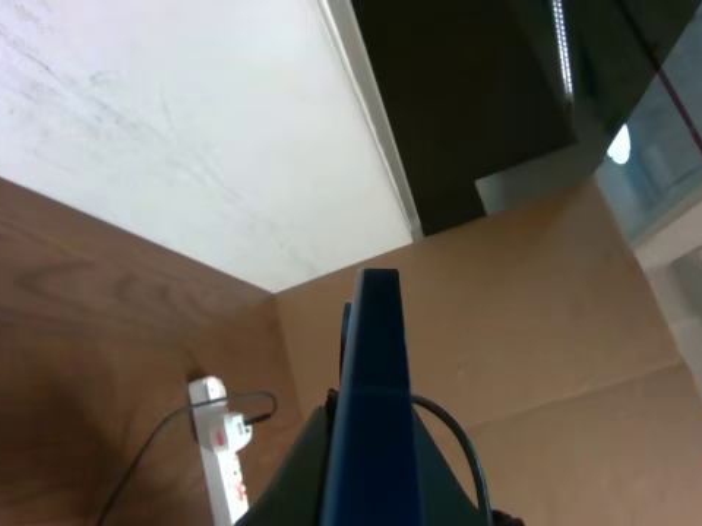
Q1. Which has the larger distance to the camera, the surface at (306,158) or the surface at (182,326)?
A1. The surface at (182,326).

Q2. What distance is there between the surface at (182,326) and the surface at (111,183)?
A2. Around 25.1 cm.

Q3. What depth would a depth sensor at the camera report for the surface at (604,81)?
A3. Around 74.7 cm.

